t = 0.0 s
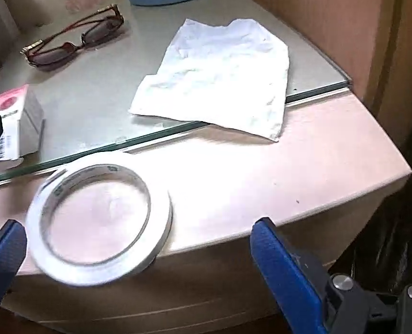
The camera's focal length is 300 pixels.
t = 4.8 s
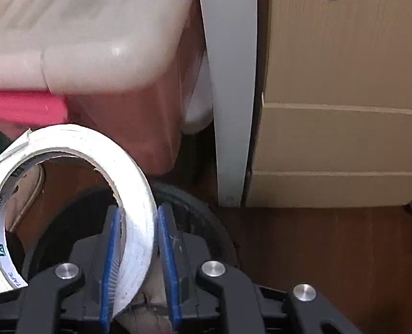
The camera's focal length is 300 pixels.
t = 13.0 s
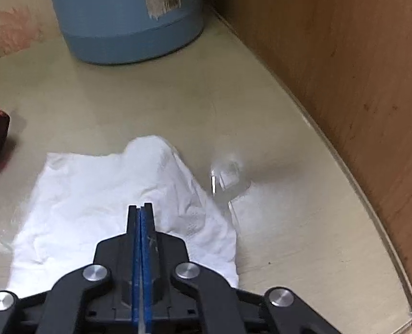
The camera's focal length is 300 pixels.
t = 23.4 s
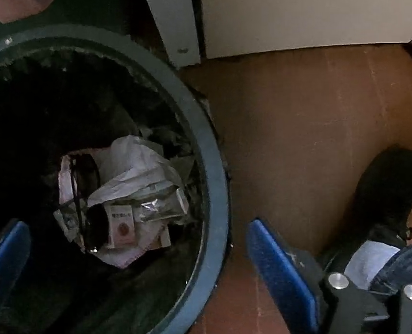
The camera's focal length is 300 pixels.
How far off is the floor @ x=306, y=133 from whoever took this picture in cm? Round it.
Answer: The range from the camera to the floor @ x=306, y=133 is 48 centimeters.
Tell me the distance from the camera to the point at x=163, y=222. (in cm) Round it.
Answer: The estimated depth of the point at x=163, y=222 from the camera is 41 centimeters.
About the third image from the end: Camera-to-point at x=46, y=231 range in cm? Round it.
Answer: The depth at the point at x=46, y=231 is 34 centimeters.
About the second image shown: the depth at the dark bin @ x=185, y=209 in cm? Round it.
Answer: The camera sees the dark bin @ x=185, y=209 at a depth of 37 centimeters.
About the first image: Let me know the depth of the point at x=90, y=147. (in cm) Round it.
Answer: Looking through the camera, the point at x=90, y=147 is about 23 centimeters away.
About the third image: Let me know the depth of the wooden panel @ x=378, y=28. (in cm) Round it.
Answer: From the look of it, the wooden panel @ x=378, y=28 is 12 centimeters from the camera.
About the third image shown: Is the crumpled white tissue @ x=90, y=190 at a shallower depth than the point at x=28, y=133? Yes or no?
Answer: Yes
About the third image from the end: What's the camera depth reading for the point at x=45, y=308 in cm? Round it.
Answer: Looking through the camera, the point at x=45, y=308 is about 6 centimeters away.
